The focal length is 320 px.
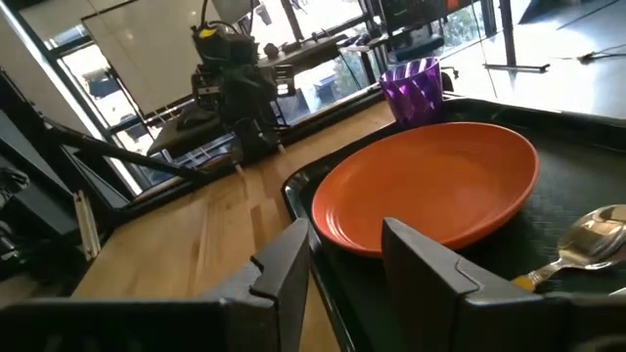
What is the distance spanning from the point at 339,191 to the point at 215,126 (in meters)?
0.75

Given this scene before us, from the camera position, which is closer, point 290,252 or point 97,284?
point 290,252

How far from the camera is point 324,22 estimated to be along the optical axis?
3719 millimetres

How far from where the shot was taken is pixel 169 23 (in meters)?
2.89

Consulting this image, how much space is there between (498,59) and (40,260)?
12.724 feet

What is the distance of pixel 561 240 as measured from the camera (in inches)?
10.24

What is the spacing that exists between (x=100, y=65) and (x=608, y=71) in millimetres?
4366

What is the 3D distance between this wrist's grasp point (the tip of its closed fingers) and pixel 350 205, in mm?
307

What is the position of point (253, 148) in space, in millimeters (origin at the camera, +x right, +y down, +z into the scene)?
(-149, -67, 730)

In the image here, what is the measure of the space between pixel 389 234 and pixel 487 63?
12.741ft

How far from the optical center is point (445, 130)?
0.44 meters

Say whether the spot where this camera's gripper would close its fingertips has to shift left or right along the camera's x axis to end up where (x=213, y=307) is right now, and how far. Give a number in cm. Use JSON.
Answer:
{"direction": "left", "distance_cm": 2.2}

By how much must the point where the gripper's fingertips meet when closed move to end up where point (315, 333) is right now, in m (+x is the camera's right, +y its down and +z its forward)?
(-0.013, 0.120, 0.170)

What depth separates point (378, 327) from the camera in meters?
0.26

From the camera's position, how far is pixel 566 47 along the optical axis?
9.529ft

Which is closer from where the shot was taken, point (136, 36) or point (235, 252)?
point (235, 252)

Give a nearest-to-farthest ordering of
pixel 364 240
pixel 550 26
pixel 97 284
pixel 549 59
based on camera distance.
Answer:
1. pixel 364 240
2. pixel 97 284
3. pixel 549 59
4. pixel 550 26

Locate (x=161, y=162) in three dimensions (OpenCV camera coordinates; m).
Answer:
(-0.342, -0.032, 0.690)

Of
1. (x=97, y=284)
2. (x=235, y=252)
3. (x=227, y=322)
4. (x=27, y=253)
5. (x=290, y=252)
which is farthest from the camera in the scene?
(x=27, y=253)

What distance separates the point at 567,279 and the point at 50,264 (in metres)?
0.96

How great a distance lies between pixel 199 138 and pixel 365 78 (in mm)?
2377

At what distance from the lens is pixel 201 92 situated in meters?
0.52

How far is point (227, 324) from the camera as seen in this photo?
0.04m

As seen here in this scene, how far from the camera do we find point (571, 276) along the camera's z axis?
23.5 cm

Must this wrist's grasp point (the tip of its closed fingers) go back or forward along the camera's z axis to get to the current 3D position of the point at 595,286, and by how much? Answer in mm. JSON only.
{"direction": "forward", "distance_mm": 113}

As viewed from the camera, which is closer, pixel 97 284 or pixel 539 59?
pixel 97 284

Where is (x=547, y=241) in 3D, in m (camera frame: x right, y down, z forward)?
(0.196, 0.055, 0.269)
